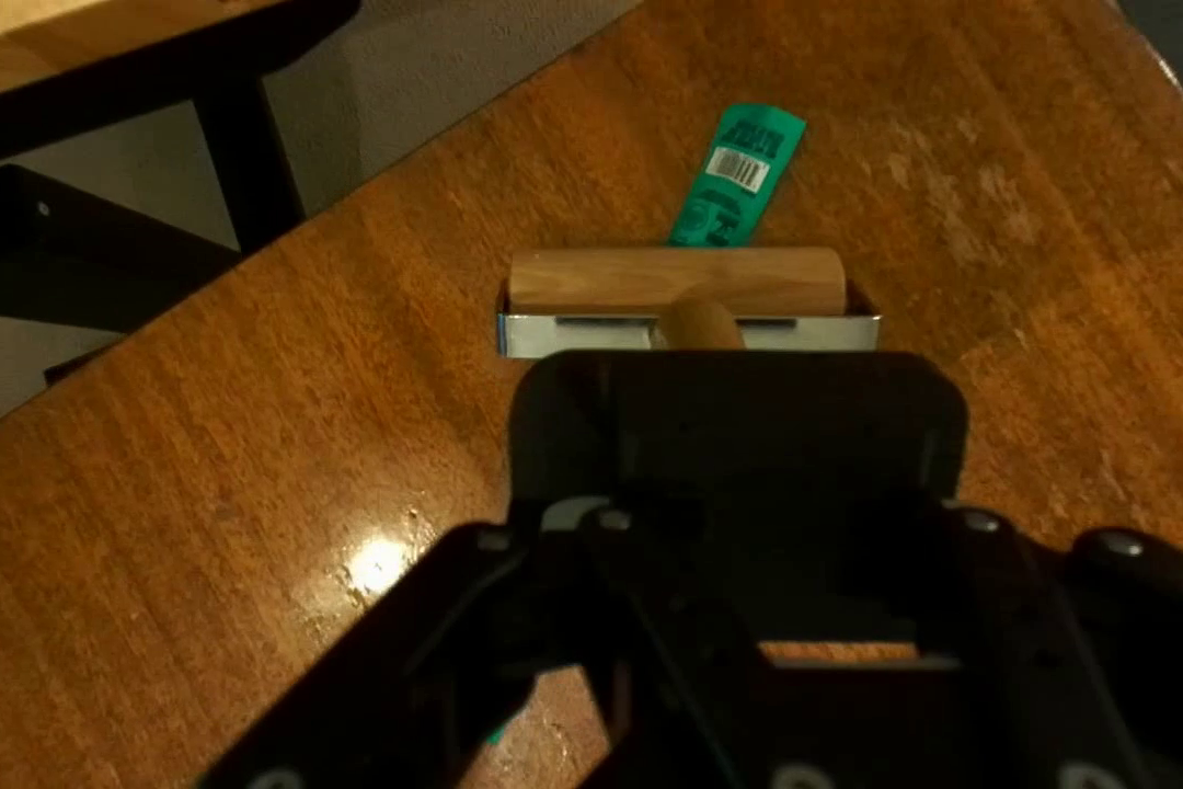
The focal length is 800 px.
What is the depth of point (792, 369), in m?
0.151
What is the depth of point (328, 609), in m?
0.316
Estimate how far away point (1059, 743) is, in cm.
7.3
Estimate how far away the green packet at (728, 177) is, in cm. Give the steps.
Actual span ≈ 2.7 cm
Opposite edges: (702, 166), (769, 196)
Apparent span = √((769 - 702)² + (196 - 166)²) = 73 px
Distance = focal length × actual span / apparent span = 800 × 2.7 / 73 = 29.6 cm
